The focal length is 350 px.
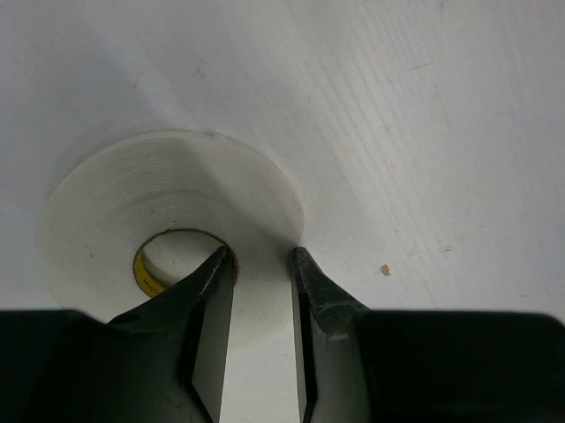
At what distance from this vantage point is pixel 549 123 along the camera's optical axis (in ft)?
0.425

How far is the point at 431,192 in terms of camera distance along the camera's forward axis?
141 mm

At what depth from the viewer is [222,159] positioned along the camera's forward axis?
0.124m

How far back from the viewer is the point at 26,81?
11.0 cm

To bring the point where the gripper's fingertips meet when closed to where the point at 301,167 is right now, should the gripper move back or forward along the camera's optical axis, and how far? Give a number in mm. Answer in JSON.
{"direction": "back", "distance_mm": 18}

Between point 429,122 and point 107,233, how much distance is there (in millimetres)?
129

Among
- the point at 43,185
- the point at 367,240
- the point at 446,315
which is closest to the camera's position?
the point at 446,315

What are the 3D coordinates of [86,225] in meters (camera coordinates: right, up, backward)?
(-0.073, -0.004, -0.133)

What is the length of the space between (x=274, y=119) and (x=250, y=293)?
0.077 meters

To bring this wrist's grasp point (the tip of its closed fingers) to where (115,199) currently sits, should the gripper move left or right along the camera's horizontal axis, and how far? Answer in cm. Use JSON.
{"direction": "left", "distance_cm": 5.5}

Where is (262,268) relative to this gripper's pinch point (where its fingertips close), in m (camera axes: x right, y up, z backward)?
(0.000, -0.006, 0.000)

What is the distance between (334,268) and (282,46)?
0.308 feet

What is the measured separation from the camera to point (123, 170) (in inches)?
4.86

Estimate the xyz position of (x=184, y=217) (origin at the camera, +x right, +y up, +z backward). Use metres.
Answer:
(-0.035, -0.001, -0.134)

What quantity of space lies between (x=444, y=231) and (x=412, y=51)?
0.253ft

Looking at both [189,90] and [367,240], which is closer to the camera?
[189,90]

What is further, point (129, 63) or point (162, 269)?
point (162, 269)

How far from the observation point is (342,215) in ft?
0.469

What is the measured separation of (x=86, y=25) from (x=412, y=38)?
0.334 feet

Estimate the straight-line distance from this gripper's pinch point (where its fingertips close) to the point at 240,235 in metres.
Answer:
0.015

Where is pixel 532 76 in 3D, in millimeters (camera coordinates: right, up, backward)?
(90, 49, -120)

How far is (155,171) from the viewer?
0.124 metres

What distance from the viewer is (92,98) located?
0.114 m

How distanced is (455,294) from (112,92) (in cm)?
17.4

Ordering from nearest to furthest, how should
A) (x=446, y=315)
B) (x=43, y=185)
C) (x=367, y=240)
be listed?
(x=446, y=315)
(x=43, y=185)
(x=367, y=240)

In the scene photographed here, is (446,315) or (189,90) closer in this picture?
(446,315)

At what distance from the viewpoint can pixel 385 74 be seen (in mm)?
117
